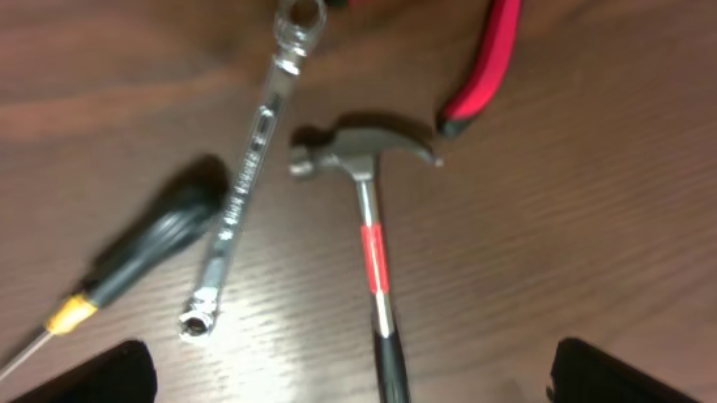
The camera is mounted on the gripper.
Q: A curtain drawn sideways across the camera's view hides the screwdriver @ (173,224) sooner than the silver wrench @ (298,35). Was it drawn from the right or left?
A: left
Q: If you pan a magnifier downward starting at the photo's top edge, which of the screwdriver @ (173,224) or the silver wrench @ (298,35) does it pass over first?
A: the silver wrench
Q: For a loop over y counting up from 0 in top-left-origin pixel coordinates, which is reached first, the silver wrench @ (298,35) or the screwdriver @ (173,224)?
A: the silver wrench
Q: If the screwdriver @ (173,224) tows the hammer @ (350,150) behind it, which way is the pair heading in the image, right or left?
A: left
